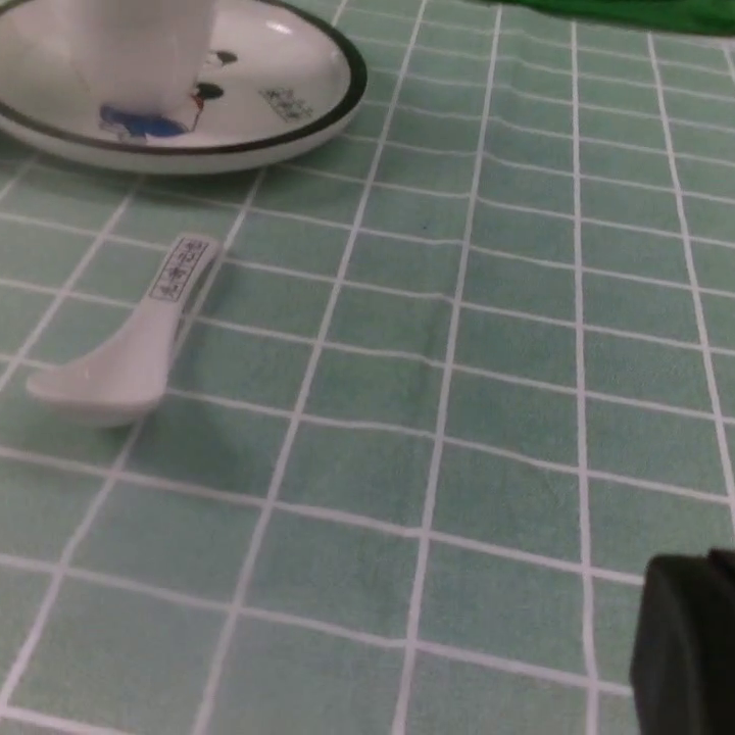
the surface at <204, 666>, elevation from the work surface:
0.0 centimetres
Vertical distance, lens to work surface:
22.1 centimetres
